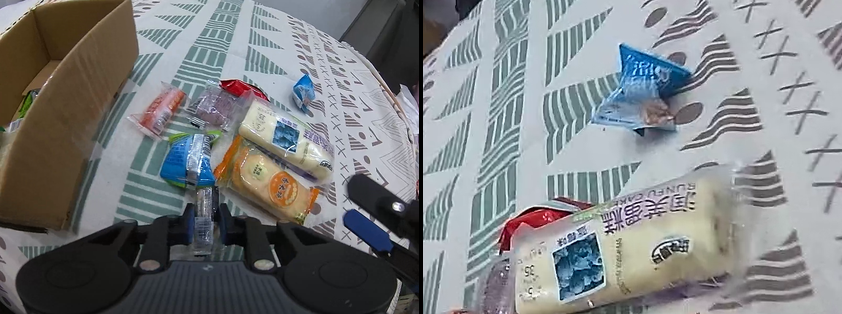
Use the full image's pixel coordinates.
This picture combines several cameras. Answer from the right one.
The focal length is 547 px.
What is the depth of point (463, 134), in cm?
49.9
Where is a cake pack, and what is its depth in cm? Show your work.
Pixel: (621, 253)
Edge pixels: (613, 201), (636, 298)
Span in the image = sqrt((636 - 613)^2 + (298 - 201)^2) = 100 px
Real span: about 4.4 cm
Distance from the camera = focal length * real span / span in the image = 547 * 4.4 / 100 = 24.1 cm
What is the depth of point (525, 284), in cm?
26.7
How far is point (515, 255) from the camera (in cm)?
27.9
